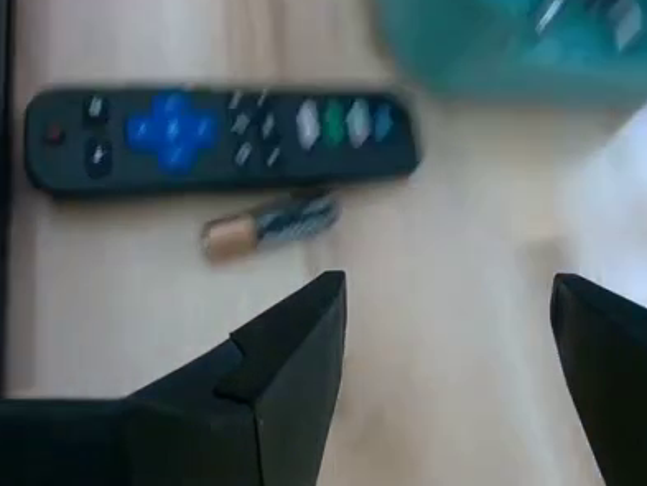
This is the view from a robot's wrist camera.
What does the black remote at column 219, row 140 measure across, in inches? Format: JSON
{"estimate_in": 1.5}
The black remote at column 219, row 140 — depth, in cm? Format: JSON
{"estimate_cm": 19.2}
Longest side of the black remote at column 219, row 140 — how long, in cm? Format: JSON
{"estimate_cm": 13.9}
